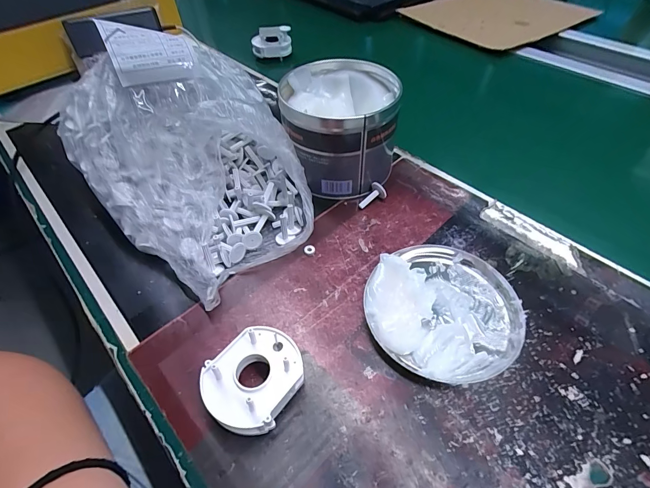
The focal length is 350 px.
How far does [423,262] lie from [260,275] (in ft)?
0.52

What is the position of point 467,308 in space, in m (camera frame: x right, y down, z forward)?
(0.125, 0.057, 0.309)

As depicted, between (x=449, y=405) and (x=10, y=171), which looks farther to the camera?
(x=10, y=171)

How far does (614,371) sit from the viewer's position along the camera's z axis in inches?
10.71

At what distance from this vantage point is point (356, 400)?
0.862ft

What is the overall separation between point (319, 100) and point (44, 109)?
0.49 metres

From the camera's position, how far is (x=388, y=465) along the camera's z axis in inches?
9.26

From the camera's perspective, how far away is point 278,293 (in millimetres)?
324

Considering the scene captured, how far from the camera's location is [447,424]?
251 mm

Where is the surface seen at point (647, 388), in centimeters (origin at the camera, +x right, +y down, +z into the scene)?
(24.1, 10.8, 26.3)

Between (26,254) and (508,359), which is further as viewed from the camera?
(26,254)

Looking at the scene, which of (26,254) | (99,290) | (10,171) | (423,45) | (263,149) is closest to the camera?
(99,290)

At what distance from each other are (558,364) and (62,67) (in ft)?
2.63

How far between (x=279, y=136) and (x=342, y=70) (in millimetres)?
136

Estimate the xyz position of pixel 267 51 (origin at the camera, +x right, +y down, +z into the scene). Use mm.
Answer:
(-105, -349, 640)

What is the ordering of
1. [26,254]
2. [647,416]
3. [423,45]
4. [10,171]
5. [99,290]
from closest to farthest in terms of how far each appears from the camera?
[647,416] < [99,290] < [10,171] < [423,45] < [26,254]

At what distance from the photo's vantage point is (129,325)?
30.9cm

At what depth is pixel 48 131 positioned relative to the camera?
20.21 inches

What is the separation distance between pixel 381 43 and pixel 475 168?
0.38m

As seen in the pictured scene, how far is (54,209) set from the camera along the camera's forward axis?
0.41m

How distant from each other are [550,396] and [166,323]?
31.1cm

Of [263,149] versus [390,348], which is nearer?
[390,348]

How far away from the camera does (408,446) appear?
0.794 feet
